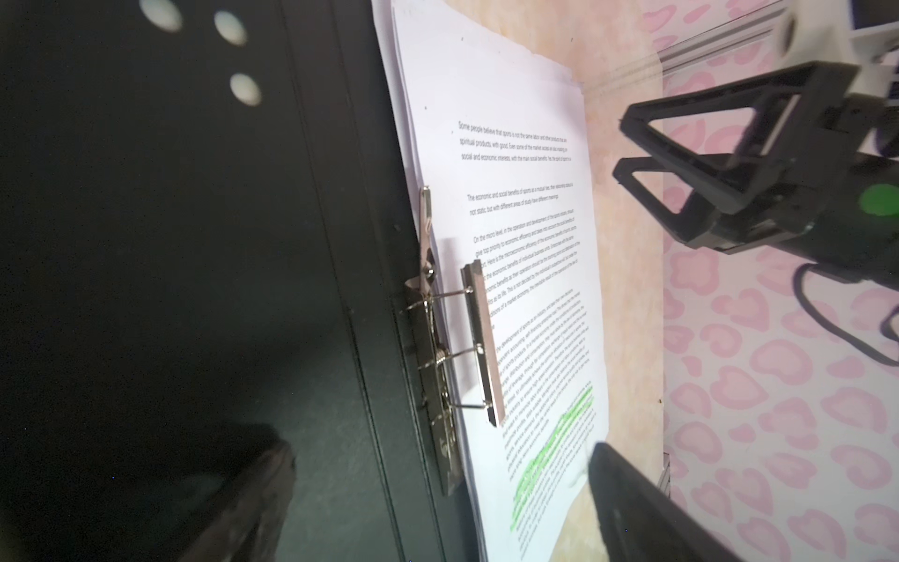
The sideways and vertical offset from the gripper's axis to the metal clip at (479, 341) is 1.8cm to the right and 0.7cm up.
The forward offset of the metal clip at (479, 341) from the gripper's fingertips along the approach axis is 4.6cm.
